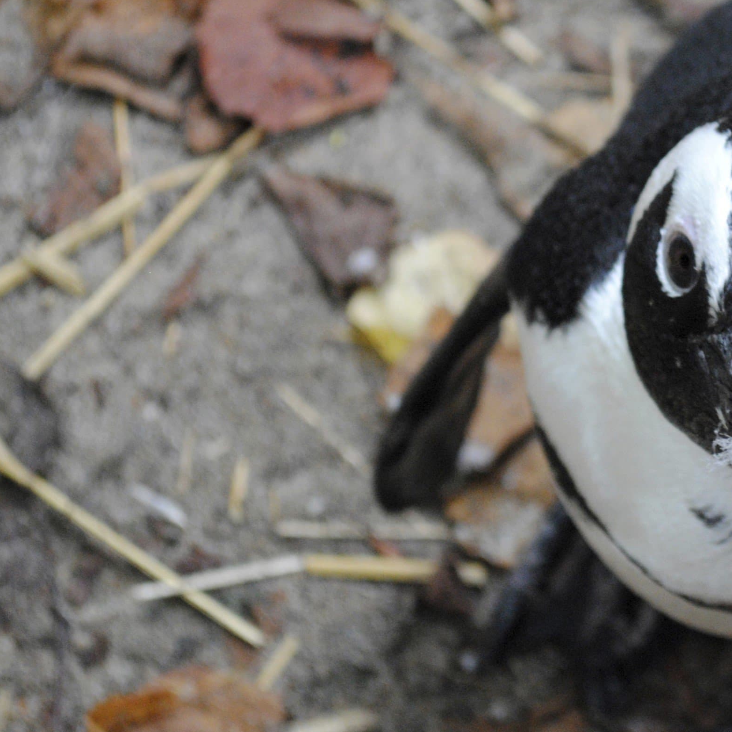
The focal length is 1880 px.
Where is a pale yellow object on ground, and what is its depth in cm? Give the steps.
Position in the image: (419, 290)
Edges: (362, 335), (481, 239)
Size in the image = sqrt((481 - 362)^2 + (335 - 239)^2) = 153 px
Actual size: about 6.6 cm
Distance = focal length * actual size / size in the image = 1880 * 6.6 / 153 = 81.1 cm
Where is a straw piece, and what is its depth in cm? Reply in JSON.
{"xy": [86, 521], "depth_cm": 75.0}
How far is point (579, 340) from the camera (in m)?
0.59
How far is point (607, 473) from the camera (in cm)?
59.5
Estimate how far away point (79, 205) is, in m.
0.82
